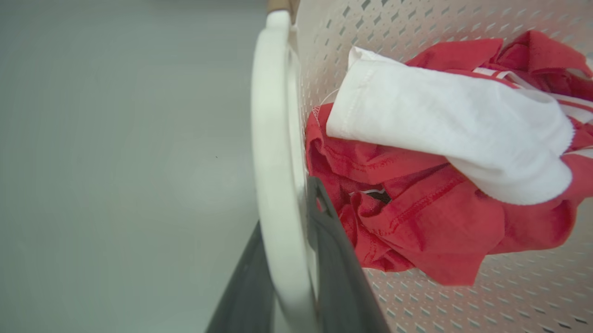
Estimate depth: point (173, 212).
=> 12.4 inches
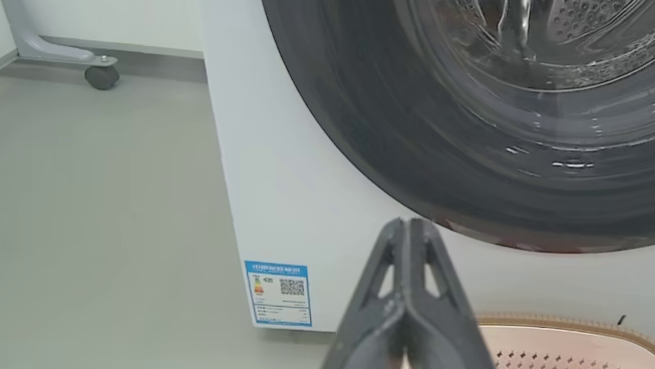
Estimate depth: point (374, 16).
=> 14.8 inches
